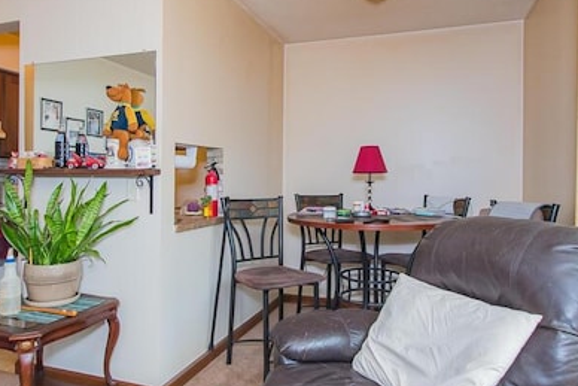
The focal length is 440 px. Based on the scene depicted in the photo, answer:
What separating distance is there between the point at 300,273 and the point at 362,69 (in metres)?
2.18

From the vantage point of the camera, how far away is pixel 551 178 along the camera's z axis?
2.76 meters

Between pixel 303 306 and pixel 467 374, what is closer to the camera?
pixel 467 374

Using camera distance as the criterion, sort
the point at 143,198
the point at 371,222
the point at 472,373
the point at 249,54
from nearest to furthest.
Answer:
the point at 472,373 → the point at 143,198 → the point at 371,222 → the point at 249,54

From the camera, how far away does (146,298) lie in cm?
233

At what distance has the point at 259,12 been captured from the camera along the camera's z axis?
11.2 feet

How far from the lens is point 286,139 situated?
171 inches

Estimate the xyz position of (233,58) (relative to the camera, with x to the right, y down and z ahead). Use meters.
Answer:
(-0.41, -0.98, 3.14)

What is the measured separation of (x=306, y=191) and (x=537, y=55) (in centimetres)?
220

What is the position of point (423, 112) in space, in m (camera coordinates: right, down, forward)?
(1.20, -0.72, 3.92)

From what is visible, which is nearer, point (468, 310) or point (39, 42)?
point (468, 310)

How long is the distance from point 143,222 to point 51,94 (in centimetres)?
97

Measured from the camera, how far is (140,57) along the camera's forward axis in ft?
7.56

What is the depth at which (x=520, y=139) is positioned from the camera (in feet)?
12.1

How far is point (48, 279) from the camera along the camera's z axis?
82.8 inches

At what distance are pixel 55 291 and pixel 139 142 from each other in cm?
84

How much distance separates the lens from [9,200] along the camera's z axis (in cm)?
215

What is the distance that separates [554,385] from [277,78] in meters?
3.39

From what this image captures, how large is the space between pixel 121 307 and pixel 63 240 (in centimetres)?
49

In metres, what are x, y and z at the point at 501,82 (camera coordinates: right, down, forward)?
(1.79, -0.94, 3.71)

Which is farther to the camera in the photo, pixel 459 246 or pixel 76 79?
pixel 76 79

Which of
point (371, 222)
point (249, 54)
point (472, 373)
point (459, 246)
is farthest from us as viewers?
point (249, 54)

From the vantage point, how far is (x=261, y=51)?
370 centimetres
